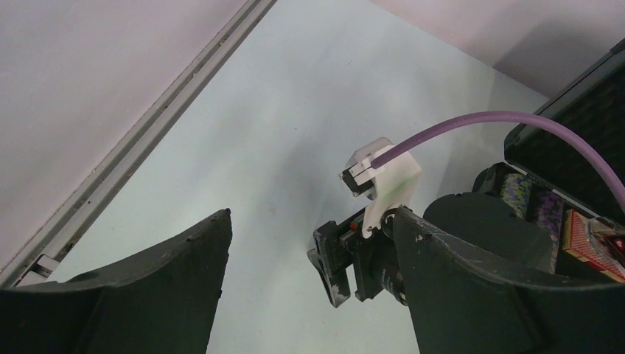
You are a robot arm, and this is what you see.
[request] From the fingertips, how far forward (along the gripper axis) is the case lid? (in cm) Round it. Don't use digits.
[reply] Twenty-two centimetres
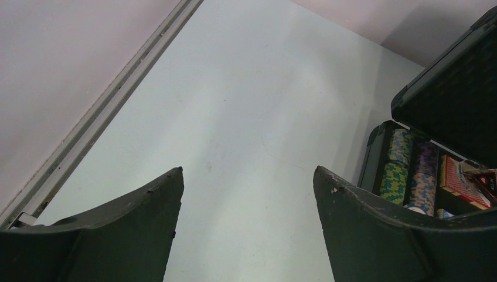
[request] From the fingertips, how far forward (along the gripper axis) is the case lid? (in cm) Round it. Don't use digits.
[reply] Twenty-three centimetres
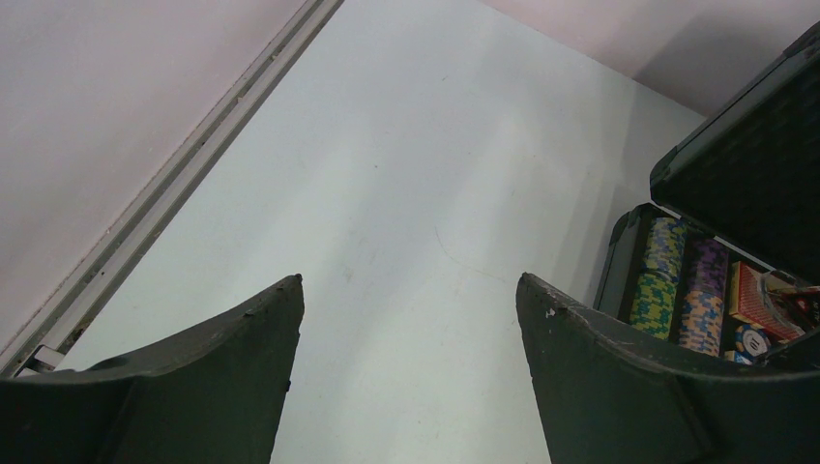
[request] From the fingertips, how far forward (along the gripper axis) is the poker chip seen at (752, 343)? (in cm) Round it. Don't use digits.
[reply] Ten centimetres
